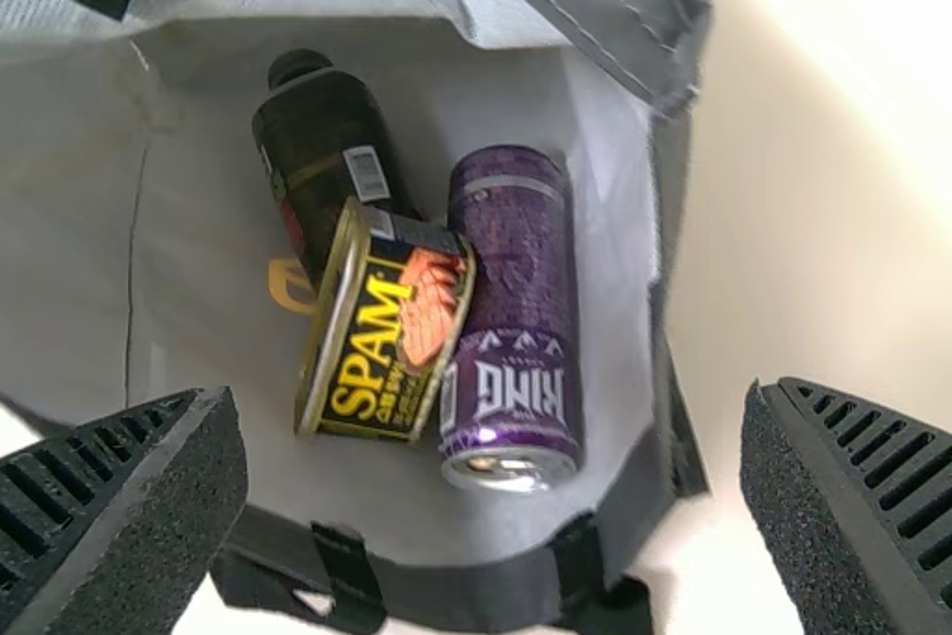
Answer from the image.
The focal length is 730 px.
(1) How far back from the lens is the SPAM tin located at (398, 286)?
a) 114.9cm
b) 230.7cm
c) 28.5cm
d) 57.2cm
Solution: c)
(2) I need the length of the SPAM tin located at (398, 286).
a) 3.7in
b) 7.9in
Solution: a)
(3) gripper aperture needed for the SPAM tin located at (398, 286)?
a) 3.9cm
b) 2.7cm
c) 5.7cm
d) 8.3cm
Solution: c)
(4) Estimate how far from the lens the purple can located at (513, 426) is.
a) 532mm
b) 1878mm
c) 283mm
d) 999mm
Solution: c)
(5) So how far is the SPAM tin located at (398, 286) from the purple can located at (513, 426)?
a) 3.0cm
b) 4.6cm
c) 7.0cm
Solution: c)
